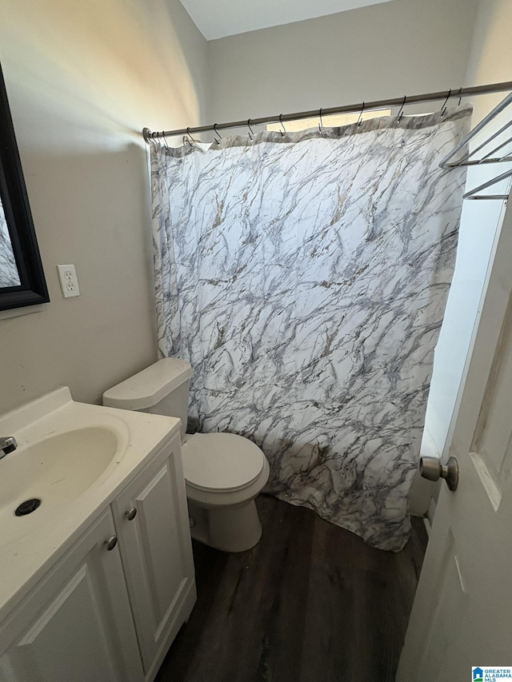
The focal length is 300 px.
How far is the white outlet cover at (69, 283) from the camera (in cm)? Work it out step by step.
Opposite edges: (65, 264), (72, 297)
True span ≈ 12.6 cm
Span in the image = √((72 - 65)² + (297 - 264)²) = 34 px
Distance from the camera = focal length × true span / span in the image = 300 × 12.6 / 34 = 111.2 cm
